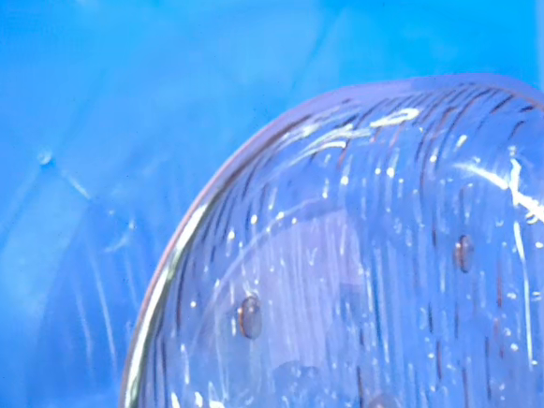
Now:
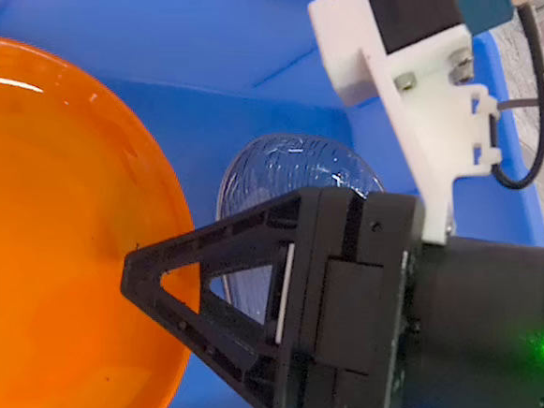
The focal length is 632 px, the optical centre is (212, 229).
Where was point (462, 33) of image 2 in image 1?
out of view
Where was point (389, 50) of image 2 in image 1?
out of view
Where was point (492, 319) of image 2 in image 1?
out of view
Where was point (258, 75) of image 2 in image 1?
out of view
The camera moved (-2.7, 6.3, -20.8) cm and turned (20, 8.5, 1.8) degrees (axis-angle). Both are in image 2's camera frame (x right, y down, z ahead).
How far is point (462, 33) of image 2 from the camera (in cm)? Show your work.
Same point in image 1: out of view, so can't triangulate
Depth: about 19.6 cm
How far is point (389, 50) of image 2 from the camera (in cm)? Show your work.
Same point in image 1: out of view, so can't triangulate
Depth: about 20.3 cm
